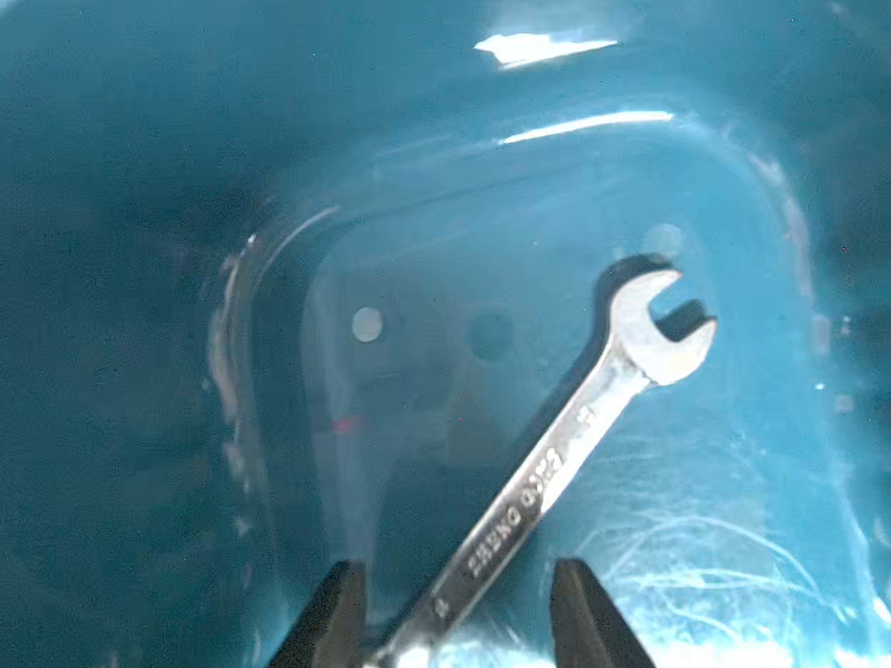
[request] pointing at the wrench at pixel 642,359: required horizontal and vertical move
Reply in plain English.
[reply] Move 40 millimetres right and 31 millimetres up.
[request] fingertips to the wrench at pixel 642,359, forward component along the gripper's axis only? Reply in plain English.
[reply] 28 millimetres or so.
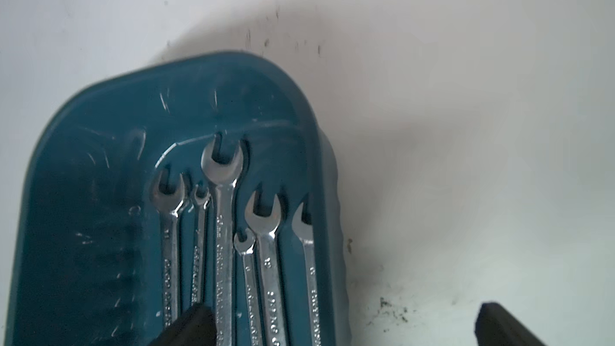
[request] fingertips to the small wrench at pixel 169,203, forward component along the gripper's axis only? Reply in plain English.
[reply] 102 millimetres or so.
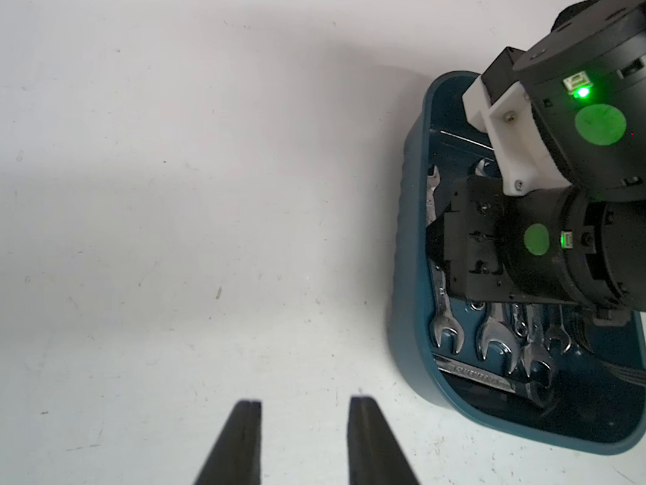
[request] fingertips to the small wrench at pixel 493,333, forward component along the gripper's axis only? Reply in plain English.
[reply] 163 millimetres or so.
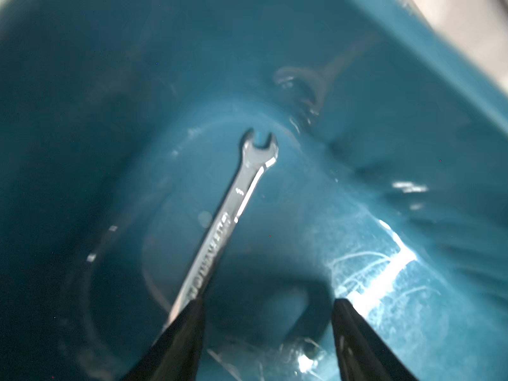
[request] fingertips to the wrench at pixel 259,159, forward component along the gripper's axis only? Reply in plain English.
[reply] 27 millimetres or so.
